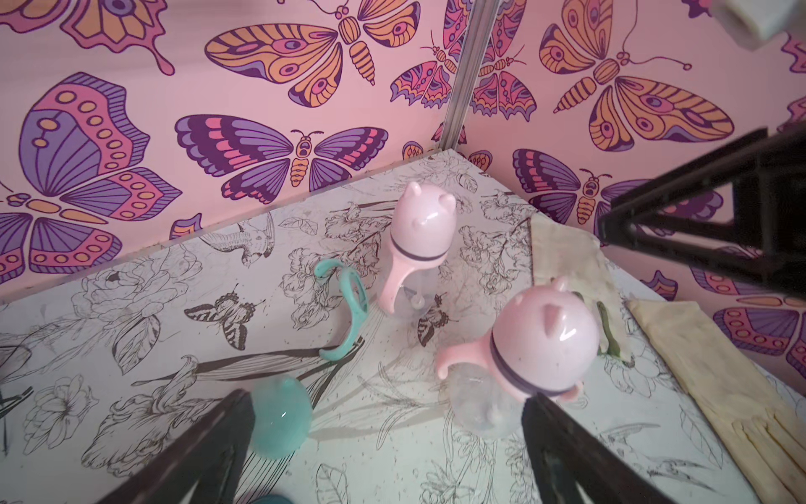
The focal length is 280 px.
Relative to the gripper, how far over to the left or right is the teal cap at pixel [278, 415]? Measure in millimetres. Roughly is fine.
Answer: Left: 101 millimetres.
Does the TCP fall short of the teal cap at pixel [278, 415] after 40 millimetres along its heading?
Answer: Yep.
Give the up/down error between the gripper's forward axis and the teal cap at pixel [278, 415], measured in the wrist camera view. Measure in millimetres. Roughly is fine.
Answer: Down: 158 millimetres.
